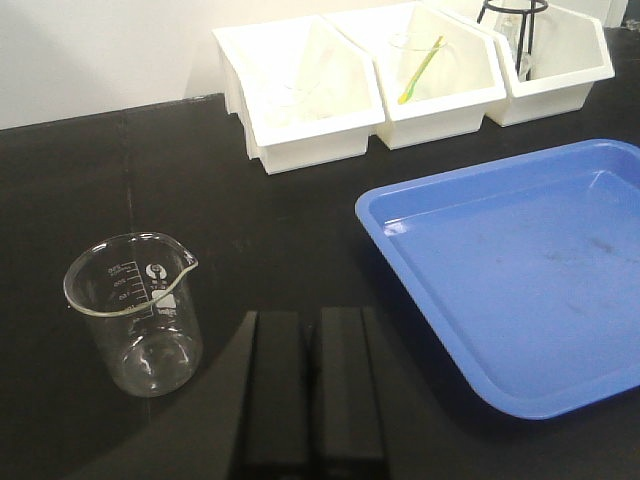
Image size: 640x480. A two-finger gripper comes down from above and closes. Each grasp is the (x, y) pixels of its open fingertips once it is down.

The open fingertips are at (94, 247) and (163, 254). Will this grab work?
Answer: No

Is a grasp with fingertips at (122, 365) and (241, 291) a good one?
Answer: No

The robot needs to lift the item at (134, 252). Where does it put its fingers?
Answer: [[70, 308], [198, 308]]

